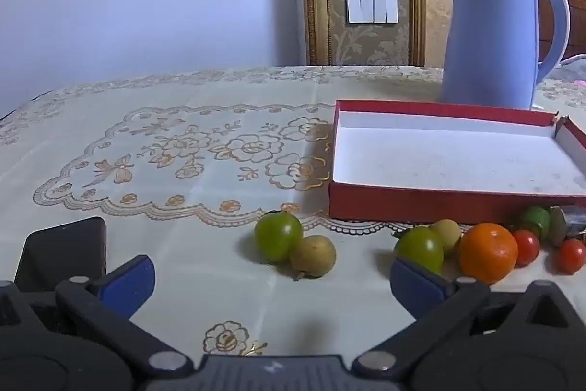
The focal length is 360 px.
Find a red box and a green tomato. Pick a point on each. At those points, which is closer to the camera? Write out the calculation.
Red box: pixel (405, 161), depth ≈ 35.0 cm
Green tomato: pixel (278, 232), depth ≈ 23.7 cm
Compare the depths: 23.7 < 35.0
Answer: green tomato
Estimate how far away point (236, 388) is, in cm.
5.3
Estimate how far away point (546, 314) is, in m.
0.070
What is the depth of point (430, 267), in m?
0.207
